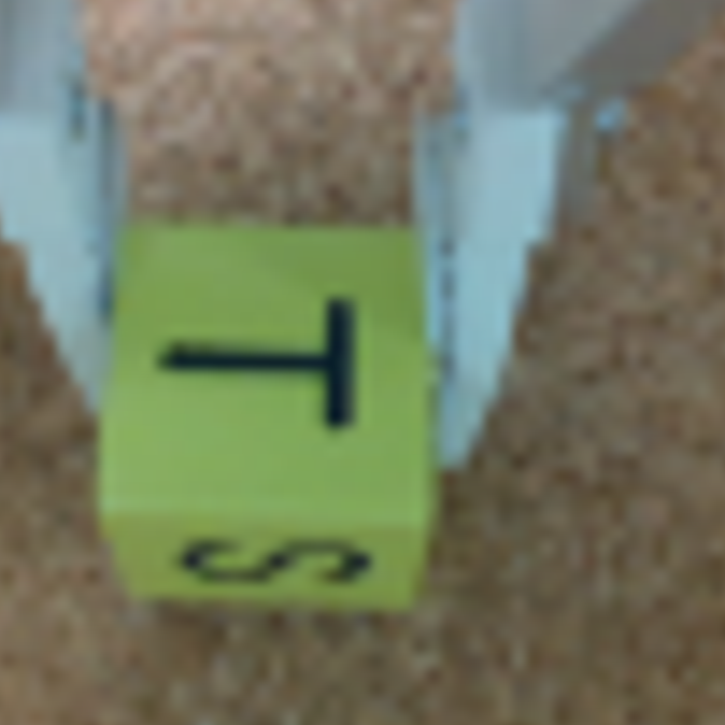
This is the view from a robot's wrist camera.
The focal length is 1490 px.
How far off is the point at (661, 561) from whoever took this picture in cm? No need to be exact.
18 cm
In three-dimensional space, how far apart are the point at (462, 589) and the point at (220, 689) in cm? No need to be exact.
3 cm
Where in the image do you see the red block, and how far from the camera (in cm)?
no red block in view
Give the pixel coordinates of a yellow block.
(262, 433)
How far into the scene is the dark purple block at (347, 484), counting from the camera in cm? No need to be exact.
no dark purple block in this image
